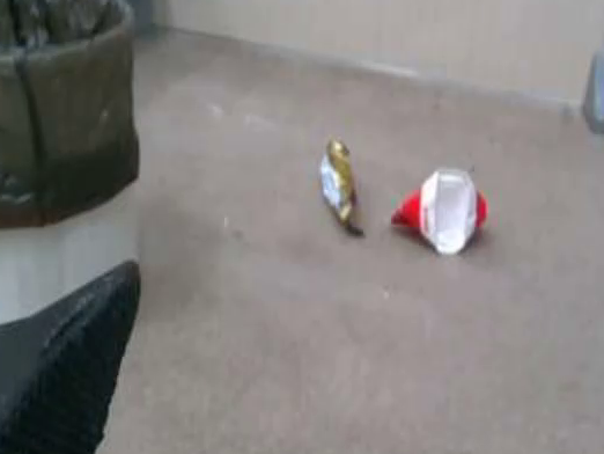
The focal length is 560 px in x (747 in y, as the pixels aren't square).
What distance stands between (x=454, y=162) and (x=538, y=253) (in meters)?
0.28

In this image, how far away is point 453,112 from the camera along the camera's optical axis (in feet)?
4.34

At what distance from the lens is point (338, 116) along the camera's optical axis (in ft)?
4.11

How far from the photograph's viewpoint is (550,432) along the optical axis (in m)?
0.58

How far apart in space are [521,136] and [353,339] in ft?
2.48

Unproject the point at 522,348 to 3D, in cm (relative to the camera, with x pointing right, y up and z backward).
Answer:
(27.6, -11.3, -68.9)

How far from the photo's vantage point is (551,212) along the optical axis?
3.205 ft

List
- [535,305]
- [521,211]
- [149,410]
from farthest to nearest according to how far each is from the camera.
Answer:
[521,211], [535,305], [149,410]

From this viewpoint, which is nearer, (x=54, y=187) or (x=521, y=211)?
(x=54, y=187)

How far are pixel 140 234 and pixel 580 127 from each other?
40.93 inches

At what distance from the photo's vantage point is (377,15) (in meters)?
1.59

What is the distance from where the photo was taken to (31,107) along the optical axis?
0.57 metres

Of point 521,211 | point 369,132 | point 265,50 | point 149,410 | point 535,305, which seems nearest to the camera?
point 149,410

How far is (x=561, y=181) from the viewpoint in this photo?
108.4 centimetres

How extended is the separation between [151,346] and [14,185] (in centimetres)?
19.0

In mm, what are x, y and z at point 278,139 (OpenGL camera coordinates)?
(-44, 127, -1128)

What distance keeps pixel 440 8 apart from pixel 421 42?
84mm

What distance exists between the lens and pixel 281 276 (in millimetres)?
782

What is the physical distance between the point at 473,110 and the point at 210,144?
645 millimetres

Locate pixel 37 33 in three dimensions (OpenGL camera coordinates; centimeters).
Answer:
(-33.5, 18.4, -75.4)

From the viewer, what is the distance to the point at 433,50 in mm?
1572

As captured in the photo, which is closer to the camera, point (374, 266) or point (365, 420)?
point (365, 420)

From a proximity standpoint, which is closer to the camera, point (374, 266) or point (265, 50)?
point (374, 266)
